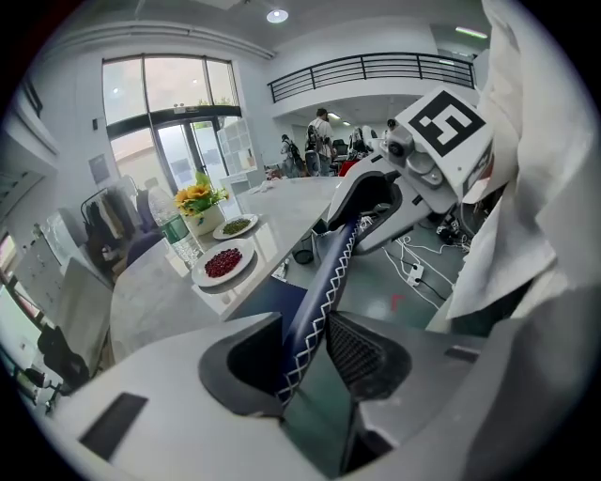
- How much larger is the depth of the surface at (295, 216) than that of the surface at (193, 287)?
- around 19.7 cm
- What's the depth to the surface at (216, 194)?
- around 43.7 cm
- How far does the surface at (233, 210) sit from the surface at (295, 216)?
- around 33.6 cm
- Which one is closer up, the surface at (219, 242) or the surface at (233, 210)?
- the surface at (219, 242)
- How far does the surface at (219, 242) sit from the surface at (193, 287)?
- around 16.5 cm
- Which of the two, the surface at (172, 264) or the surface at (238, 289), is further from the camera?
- the surface at (172, 264)
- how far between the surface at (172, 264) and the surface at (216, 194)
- around 26.9 cm
